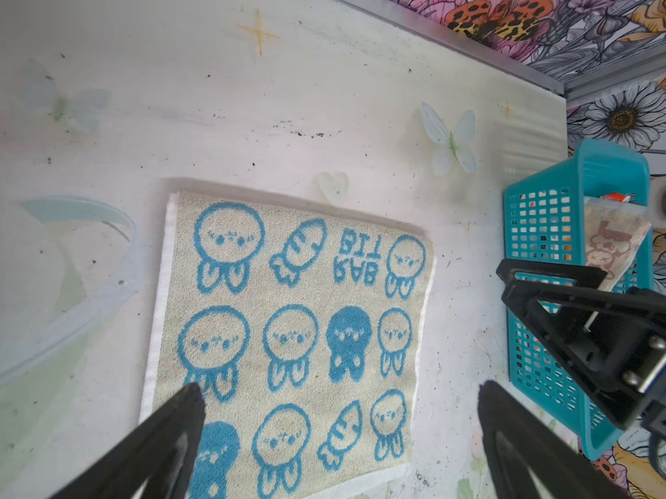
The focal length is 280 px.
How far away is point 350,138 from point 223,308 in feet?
0.62

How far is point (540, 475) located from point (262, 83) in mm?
272

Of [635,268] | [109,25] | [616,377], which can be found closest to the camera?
[616,377]

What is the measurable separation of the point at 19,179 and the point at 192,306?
0.394 feet

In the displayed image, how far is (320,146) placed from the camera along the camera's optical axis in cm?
26.3

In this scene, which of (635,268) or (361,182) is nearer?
(361,182)

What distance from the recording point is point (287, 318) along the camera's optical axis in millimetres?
250

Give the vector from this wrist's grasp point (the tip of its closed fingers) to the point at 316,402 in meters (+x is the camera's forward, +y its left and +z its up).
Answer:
(0.169, 0.018, -0.084)

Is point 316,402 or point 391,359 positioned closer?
point 316,402

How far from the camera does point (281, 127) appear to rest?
244 millimetres

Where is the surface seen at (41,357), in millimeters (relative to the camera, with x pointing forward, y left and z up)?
(177, 175, -61)

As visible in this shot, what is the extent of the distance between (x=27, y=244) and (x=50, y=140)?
0.06 metres

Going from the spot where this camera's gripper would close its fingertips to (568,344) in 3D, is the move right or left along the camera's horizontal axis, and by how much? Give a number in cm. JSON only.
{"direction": "right", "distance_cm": 13.5}

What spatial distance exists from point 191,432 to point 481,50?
53.0 cm

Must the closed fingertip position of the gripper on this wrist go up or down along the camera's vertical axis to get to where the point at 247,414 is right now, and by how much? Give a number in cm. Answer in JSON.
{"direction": "down", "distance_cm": 7.7}

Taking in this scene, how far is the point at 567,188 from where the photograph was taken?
319 millimetres

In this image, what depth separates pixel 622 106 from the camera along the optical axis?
1.622 ft

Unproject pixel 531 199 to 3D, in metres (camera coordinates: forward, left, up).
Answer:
(0.360, -0.262, 0.062)

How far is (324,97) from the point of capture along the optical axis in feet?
0.86

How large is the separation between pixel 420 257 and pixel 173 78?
0.28m

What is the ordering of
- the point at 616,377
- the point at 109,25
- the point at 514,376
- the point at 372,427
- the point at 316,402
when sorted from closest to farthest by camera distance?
the point at 616,377
the point at 109,25
the point at 316,402
the point at 372,427
the point at 514,376

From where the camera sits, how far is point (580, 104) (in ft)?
1.79

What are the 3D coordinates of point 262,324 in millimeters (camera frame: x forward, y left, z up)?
(240, 59, -58)

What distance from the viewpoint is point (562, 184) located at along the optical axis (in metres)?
0.32

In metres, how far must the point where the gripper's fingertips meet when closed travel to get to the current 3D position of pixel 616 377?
0.15

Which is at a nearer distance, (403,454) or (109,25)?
(109,25)

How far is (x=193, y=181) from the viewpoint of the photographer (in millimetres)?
213
